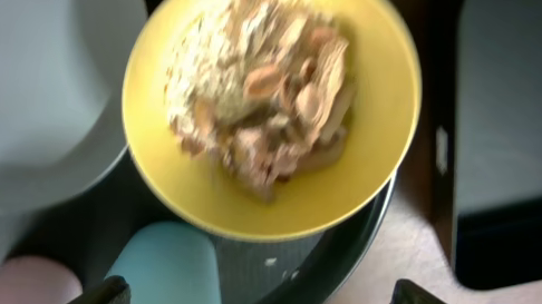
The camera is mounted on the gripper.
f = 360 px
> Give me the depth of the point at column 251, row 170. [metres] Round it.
In this image, the depth of the point at column 251, row 170 is roughly 0.19 m.
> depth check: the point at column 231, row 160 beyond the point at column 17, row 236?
No.
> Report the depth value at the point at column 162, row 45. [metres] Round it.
The point at column 162, row 45 sits 0.15 m from the camera.
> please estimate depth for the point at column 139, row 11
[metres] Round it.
From the viewpoint of this photo, the point at column 139, row 11 is 0.16 m away.
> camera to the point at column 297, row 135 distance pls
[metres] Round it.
Relative to the camera, the point at column 297, row 135 sits at a depth of 0.18 m.
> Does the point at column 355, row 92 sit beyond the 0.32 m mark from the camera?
No.
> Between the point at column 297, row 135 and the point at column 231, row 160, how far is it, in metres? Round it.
Straight-line distance, the point at column 231, row 160 to the point at column 297, row 135: 0.04 m.
